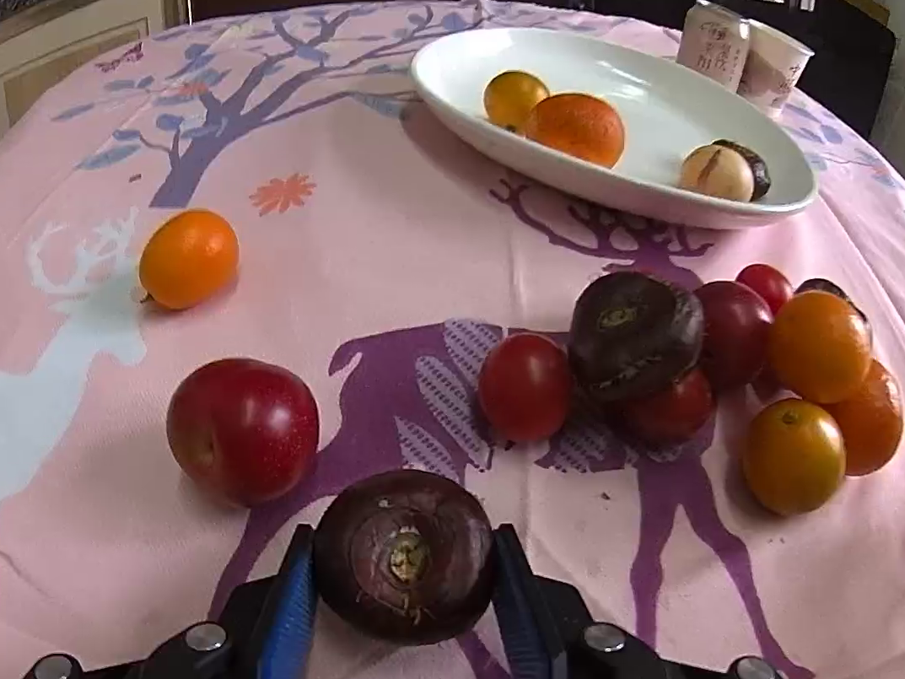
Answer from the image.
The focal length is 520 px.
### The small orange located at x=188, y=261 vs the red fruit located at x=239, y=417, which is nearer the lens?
the red fruit

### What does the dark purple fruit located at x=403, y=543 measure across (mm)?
around 38 mm

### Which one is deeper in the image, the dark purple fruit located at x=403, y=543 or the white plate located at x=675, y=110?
the white plate

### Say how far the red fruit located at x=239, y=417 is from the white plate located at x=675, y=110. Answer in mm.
around 374 mm

